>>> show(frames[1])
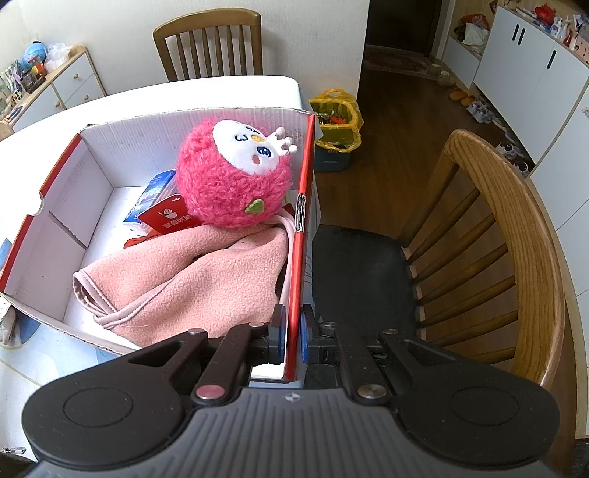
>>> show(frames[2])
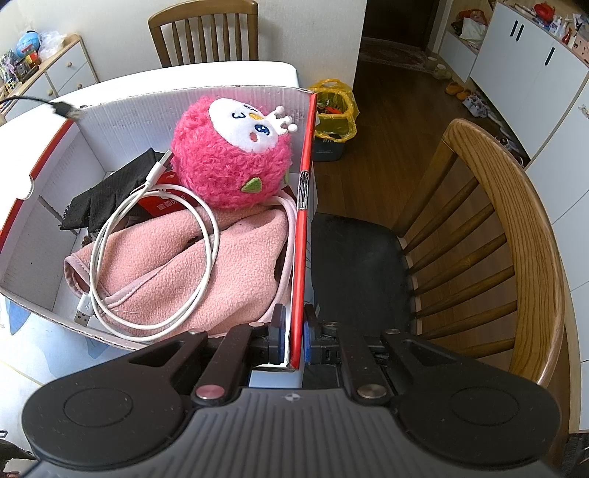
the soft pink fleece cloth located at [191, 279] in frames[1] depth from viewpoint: 0.197 metres.
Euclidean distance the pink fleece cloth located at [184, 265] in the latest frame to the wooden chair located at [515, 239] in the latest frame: 0.407 metres.
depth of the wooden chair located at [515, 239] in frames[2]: 0.293 metres.
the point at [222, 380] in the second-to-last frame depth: 0.058 metres.
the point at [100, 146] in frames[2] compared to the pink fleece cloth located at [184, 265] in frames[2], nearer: The pink fleece cloth located at [184, 265] in frames[2].
